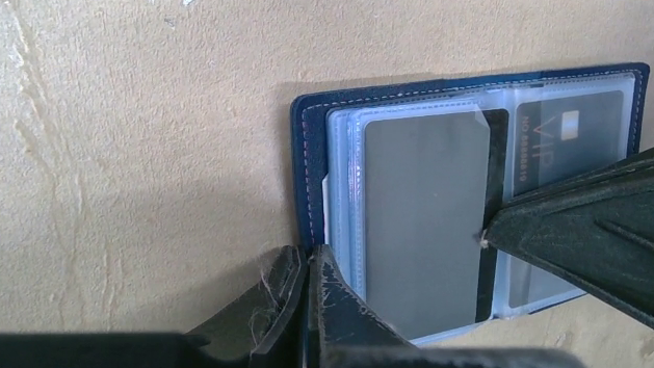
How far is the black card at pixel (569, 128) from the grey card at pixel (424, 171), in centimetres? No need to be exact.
7cm

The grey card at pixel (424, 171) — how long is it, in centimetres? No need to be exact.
8cm

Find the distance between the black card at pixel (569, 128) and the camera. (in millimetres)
174mm

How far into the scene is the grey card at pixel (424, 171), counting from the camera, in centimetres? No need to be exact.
15cm

